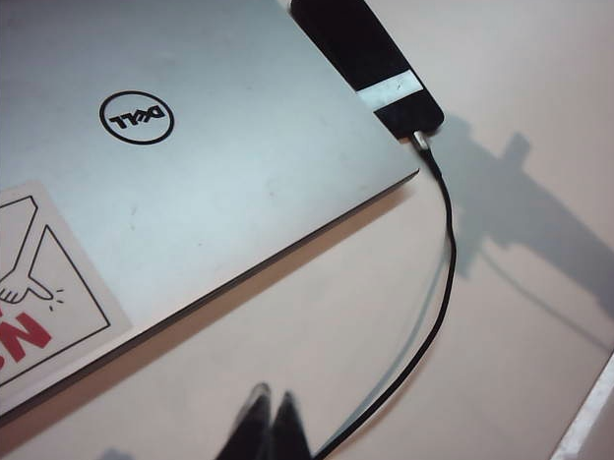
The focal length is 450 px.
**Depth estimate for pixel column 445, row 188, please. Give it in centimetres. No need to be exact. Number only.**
35

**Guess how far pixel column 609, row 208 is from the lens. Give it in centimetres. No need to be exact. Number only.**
42

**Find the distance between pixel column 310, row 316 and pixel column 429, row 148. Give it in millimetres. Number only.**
189

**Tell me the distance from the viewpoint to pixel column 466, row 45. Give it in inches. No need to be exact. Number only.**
19

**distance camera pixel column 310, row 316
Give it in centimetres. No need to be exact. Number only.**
26

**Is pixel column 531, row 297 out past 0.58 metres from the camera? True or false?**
False.

